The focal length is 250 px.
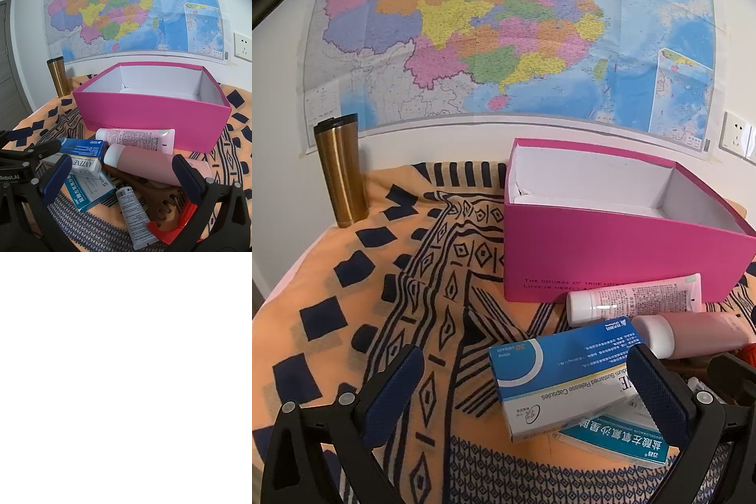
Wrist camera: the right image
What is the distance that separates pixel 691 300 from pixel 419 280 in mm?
296

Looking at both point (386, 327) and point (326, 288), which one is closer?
point (386, 327)

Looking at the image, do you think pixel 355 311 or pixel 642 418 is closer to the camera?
pixel 642 418

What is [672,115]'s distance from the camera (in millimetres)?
328

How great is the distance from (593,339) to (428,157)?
0.44m

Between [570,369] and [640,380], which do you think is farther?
[570,369]

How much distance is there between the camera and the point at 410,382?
3.47 inches

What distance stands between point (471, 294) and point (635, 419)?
0.19m

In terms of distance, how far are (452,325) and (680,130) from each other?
1.656ft

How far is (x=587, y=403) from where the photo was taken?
0.11 metres

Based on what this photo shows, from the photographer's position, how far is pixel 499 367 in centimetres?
13.7

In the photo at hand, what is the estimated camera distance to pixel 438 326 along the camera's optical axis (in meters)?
0.21

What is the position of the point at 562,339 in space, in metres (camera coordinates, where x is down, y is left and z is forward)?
(0.058, -0.039, 0.152)

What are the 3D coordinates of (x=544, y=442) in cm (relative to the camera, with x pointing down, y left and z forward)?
(12.9, -2.5, 12.9)

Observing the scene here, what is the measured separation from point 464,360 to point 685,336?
0.606ft

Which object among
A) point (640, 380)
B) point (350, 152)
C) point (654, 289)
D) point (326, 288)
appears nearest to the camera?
point (640, 380)

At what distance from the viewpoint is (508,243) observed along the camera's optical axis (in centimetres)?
19.7

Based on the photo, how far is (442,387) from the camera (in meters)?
0.17

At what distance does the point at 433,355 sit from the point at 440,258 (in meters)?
0.13

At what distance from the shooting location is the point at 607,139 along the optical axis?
38.7 cm

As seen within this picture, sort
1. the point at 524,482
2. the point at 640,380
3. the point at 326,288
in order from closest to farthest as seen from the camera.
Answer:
1. the point at 640,380
2. the point at 524,482
3. the point at 326,288

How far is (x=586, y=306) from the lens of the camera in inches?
7.77

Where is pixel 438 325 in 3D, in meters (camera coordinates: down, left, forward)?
(0.067, 0.061, 0.215)
